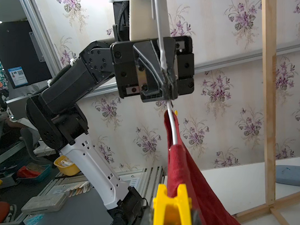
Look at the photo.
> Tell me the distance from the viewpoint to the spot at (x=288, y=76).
62.2 cm
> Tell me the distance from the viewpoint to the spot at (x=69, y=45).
74.0 cm
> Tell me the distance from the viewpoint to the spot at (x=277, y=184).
57.1 cm
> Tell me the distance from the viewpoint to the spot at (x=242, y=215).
49.7 cm
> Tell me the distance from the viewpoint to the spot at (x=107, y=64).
33.1 cm
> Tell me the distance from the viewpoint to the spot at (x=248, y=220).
49.9 cm
